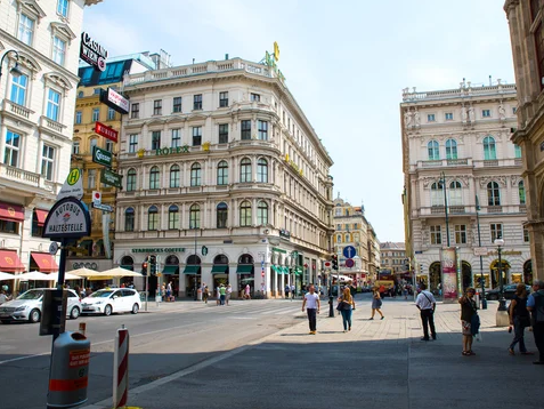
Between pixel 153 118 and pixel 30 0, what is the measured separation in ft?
73.3

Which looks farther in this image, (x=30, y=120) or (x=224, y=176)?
(x=224, y=176)

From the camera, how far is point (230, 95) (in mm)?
48940

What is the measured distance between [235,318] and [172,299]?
20.0m

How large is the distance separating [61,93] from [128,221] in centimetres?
2090

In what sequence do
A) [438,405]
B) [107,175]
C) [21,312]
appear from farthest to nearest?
[107,175]
[21,312]
[438,405]

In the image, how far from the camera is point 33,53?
2965cm

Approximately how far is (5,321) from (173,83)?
3496cm

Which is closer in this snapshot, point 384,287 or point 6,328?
point 6,328

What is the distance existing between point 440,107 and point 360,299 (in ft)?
85.5

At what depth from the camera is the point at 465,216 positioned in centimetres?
5250

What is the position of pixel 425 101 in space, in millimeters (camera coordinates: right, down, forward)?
(19076, -12809, 57179)

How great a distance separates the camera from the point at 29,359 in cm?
1098

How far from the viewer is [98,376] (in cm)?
902

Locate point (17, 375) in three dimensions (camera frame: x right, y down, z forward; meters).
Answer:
(-5.12, 3.43, 9.16)

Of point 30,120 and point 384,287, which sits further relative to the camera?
point 384,287

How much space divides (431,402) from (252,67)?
46.5m

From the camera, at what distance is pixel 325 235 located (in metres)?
77.7

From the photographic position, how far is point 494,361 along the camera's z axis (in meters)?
10.1

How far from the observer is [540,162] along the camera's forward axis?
15230 millimetres

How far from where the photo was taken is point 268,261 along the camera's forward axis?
152 ft

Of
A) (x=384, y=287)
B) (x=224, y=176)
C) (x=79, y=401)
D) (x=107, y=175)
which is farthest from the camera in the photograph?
(x=384, y=287)

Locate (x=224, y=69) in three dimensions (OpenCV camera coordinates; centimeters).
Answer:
(-522, -1469, 4978)
